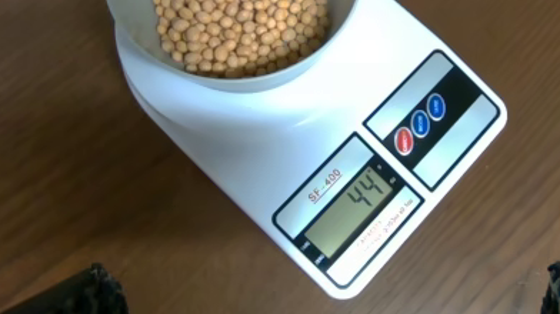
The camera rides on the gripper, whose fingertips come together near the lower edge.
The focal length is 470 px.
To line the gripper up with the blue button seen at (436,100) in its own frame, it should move 0.06 m to the right and 0.03 m down.
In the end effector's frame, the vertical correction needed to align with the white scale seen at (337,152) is 0.05 m down.
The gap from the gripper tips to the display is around 0.16 m.
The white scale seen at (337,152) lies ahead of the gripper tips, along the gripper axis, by 0.16 m.
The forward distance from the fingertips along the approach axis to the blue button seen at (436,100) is 0.18 m.
